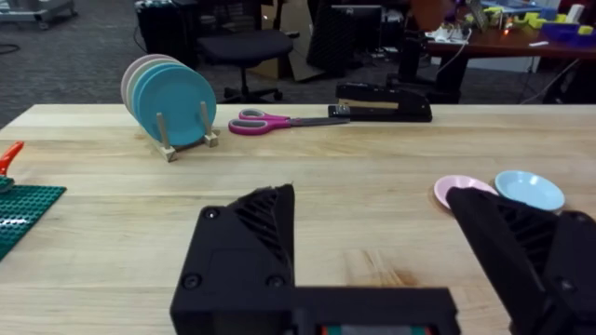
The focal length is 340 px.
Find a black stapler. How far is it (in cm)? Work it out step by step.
Location: (369, 102)
Edge pixels: (338, 100), (429, 103)
Size in pixels = sqrt((429 - 338)^2 + (103 - 100)^2) = 91 px
Actual size ≈ 16.2 cm
Depth = focal length * actual size / size in pixels = 340 * 16.2 / 91 = 60.5 cm
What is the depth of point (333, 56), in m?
2.95
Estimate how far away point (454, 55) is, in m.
1.35
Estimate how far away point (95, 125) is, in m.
0.59
